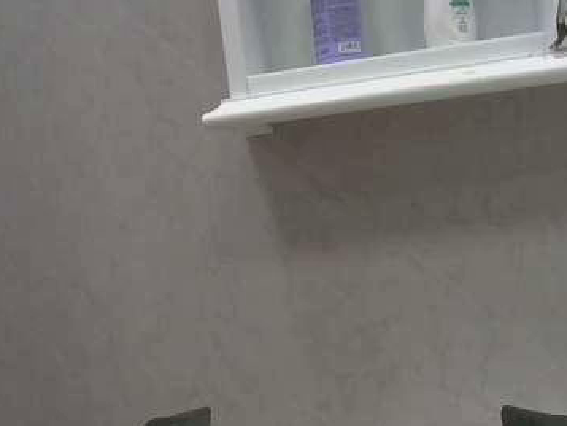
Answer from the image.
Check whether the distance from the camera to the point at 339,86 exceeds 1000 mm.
No.
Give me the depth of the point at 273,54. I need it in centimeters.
Its depth is about 63.5 cm.
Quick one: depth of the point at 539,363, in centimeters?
Depth: 60.6 cm.
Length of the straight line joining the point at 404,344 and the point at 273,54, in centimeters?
About 32.0 cm apart.
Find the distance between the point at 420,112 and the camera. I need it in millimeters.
Roughly 602 mm from the viewpoint.
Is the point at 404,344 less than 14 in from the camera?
No.
